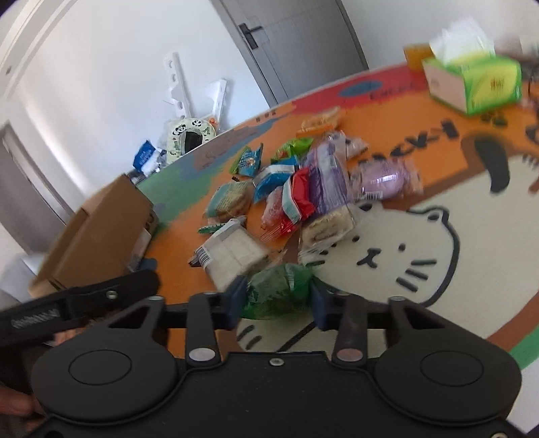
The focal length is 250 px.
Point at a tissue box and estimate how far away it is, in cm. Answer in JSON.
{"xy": [465, 83], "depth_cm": 19.4}
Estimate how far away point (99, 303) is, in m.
0.10
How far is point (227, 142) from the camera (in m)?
0.51
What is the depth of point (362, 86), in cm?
43.1
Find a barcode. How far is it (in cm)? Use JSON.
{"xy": [202, 256], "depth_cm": 20.5}
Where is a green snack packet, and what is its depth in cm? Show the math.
Position in the image: (278, 292)
Edges: (274, 317), (281, 264)
Apparent size = √((281 - 274)² + (317 - 264)²) = 53 px
Physical size ≈ 2.8 cm
Distance = focal length · physical size / apparent size = 250 · 2.8 / 53 = 13.2 cm
